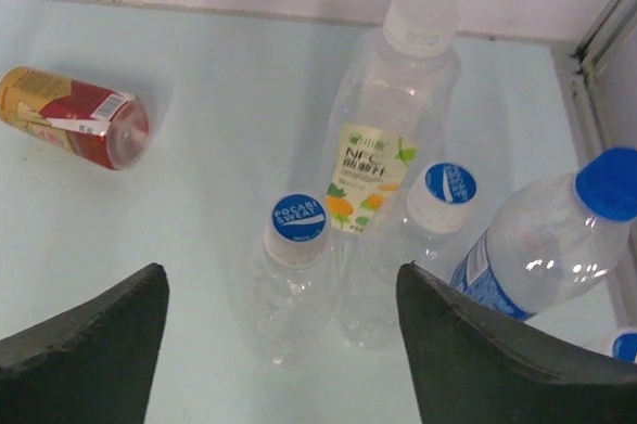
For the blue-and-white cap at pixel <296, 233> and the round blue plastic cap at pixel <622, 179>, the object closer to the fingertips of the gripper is the blue-and-white cap.
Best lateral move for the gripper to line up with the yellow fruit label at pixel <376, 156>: right.
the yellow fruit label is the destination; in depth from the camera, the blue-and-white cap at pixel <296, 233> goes farther
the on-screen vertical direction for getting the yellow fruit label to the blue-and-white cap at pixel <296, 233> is down
